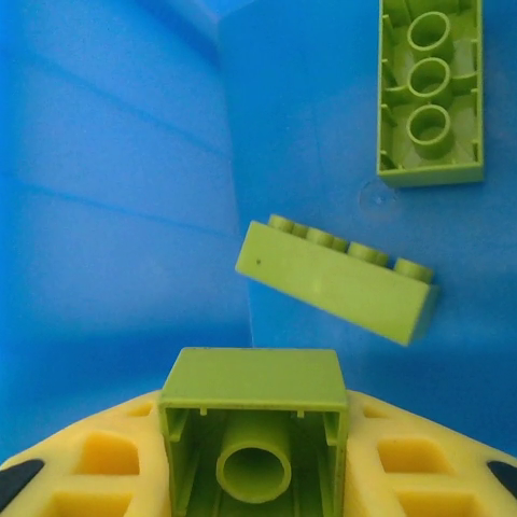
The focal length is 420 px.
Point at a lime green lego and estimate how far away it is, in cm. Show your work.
Position in the image: (254, 419)
Edges: (163, 432), (347, 432)
Span in the image = 347 − 163 = 184 px
True span ≈ 3.1 cm
Distance = focal length × true span ÷ span in the image = 420 × 3.1 ÷ 184 = 7.1 cm
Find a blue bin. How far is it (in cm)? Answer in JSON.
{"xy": [135, 128], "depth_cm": 14.3}
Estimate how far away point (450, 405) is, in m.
0.142
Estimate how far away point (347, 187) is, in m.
0.168
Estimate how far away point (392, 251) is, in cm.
15.7
